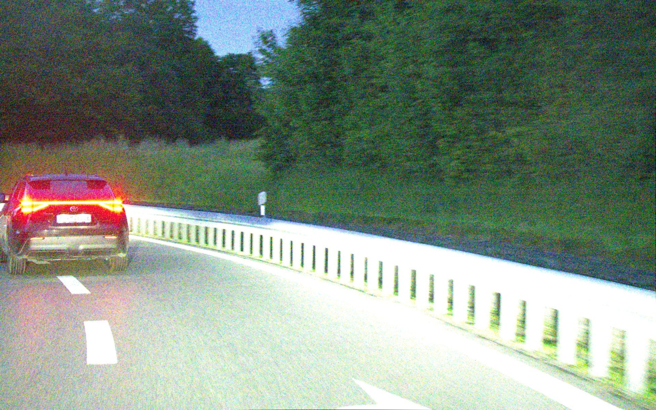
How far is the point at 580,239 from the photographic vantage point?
1303 centimetres

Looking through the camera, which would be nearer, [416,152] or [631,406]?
[631,406]

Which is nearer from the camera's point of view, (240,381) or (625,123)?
(240,381)

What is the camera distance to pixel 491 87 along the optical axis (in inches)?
775

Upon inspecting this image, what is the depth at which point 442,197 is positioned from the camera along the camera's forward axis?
1881cm

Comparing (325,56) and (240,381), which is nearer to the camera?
(240,381)

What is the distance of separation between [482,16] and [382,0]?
249 inches

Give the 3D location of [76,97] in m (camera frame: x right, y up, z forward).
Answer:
(-11.95, 4.90, 55.96)

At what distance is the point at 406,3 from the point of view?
25.3 meters

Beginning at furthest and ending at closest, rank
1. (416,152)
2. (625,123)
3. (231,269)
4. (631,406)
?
1. (416,152)
2. (231,269)
3. (625,123)
4. (631,406)

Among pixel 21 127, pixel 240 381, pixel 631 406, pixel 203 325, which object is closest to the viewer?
pixel 631 406

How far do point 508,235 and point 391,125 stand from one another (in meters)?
8.63

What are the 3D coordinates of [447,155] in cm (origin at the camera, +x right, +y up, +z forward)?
(228, 84, 2193)

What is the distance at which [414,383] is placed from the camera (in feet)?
28.8

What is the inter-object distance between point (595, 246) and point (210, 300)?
16.0ft

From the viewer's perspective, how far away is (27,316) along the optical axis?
517 inches

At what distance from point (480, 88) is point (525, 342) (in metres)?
10.3

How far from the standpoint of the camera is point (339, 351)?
409 inches

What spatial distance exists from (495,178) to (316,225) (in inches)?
136

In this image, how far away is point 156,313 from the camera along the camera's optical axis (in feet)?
44.1

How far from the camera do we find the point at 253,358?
1001 cm

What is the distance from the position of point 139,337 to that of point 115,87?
5054 centimetres

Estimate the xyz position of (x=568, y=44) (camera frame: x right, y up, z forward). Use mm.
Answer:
(3577, 2296, 17271)
